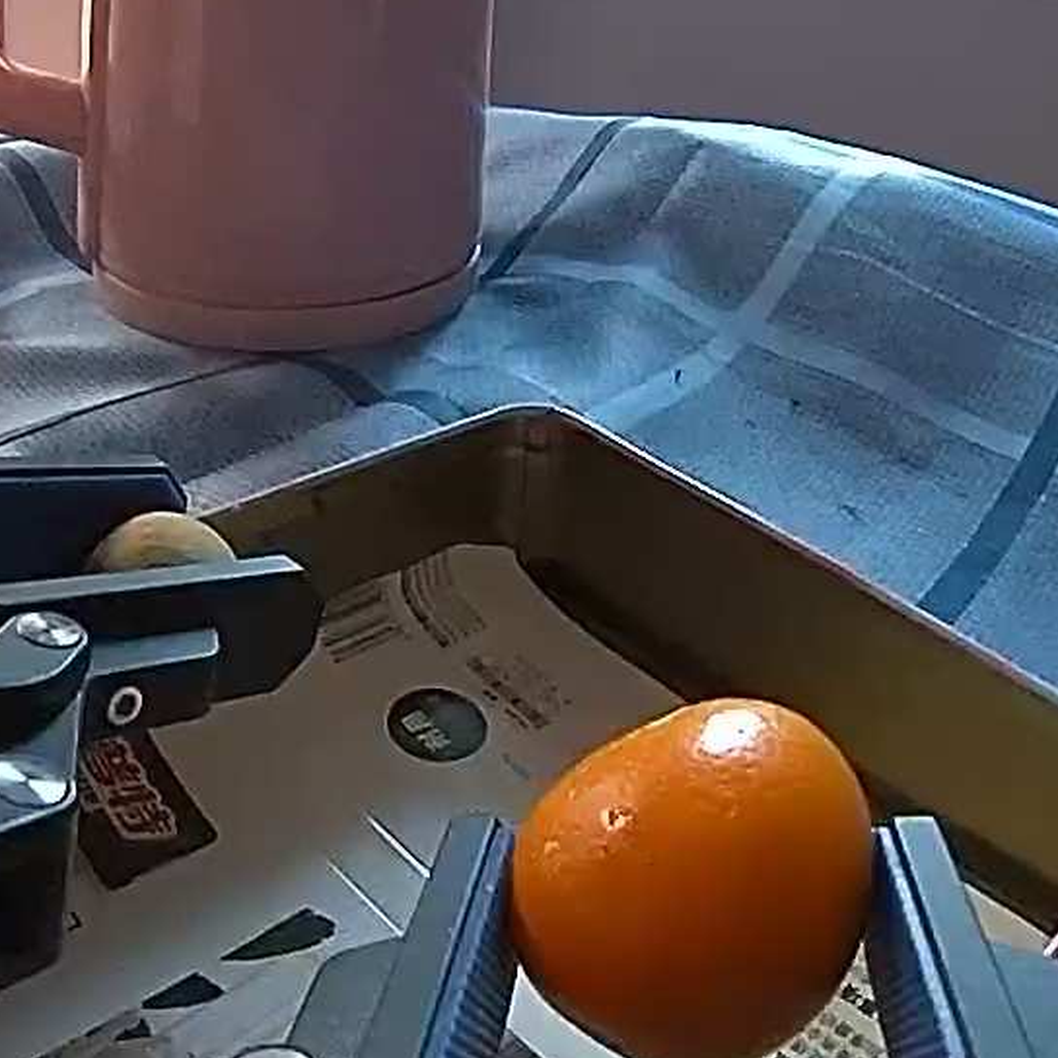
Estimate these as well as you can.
**Question:** If a tool sweeps the pink kettle rightward in the camera image, does the pink kettle get closer to the orange at (695, 872)?
[A] no
[B] yes
**Answer:** B

**Question:** Using column numbers that increase to the right, is the column of the orange at (695, 872) the smaller number compared with the pink kettle?
[A] yes
[B] no
**Answer:** B

**Question:** When packing a bag, which of the pink kettle or the orange at (695, 872) is the bulkier item to fit in?
[A] the orange
[B] the pink kettle
**Answer:** B

**Question:** If a camera's view just spans the orange at (695, 872), would the pink kettle at that same distance fit inside it too?
[A] yes
[B] no
**Answer:** B

**Question:** Would it be accurate to say the orange at (695, 872) is farther from the camera than the pink kettle?
[A] yes
[B] no
**Answer:** B

